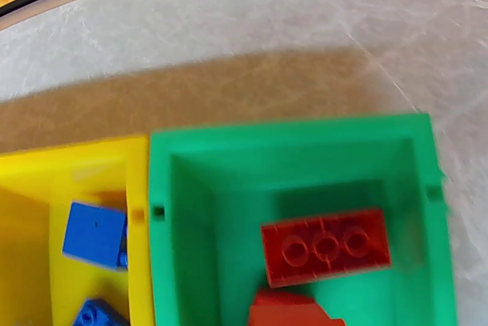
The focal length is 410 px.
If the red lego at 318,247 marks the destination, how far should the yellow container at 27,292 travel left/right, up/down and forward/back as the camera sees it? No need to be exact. 177 millimeters to the right, 35 millimeters up, 11 millimeters forward
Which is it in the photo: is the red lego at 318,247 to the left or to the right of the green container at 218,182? right
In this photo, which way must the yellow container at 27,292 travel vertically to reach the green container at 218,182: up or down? up
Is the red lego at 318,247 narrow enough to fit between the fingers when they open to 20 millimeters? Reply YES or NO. NO
